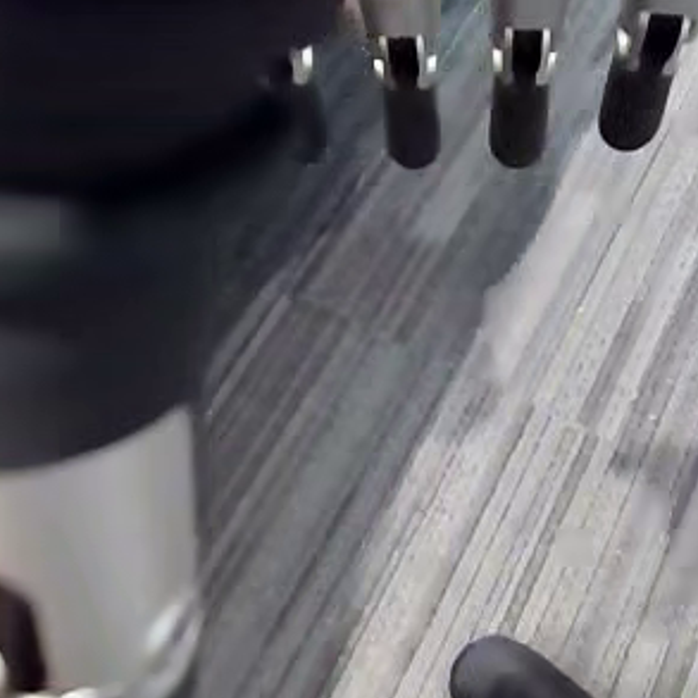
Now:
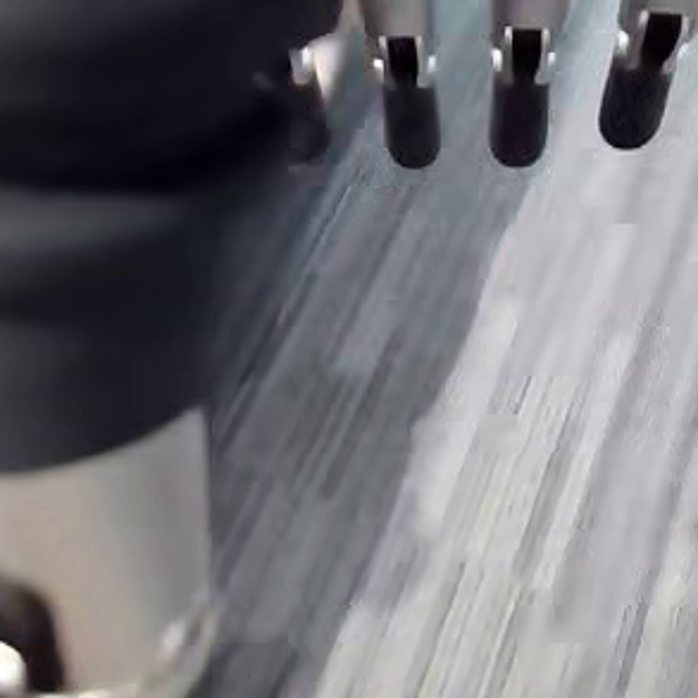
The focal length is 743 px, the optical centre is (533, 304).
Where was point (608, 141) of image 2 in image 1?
on the gripper
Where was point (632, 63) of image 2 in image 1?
on the gripper
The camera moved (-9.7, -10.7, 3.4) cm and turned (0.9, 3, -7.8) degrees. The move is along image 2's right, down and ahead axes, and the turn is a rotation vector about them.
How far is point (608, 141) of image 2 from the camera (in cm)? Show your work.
Same point in image 1: it moves with the camera, so can't triangulate
Depth ≈ 18.8 cm
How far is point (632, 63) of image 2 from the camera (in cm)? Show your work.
Same point in image 1: it moves with the camera, so can't triangulate
Depth ≈ 16.4 cm
